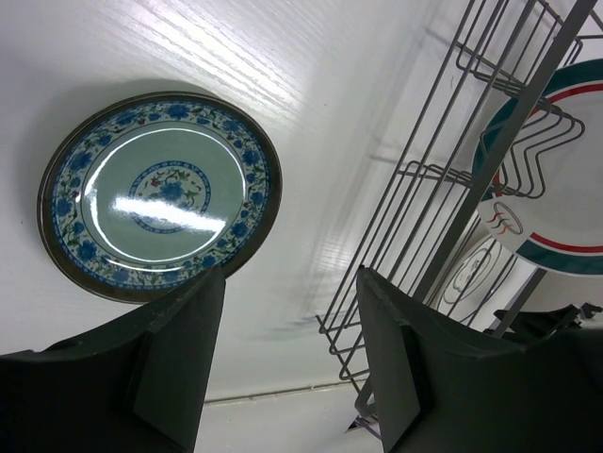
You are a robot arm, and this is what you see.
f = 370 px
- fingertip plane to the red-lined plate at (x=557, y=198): 0.165 metres.
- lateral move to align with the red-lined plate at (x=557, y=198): Right by 0.253 metres.
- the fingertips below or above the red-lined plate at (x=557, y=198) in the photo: Below.
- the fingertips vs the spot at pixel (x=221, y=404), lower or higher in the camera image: Higher.
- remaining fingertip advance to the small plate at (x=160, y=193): 0.090 metres.
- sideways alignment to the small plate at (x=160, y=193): Left by 0.087 metres.
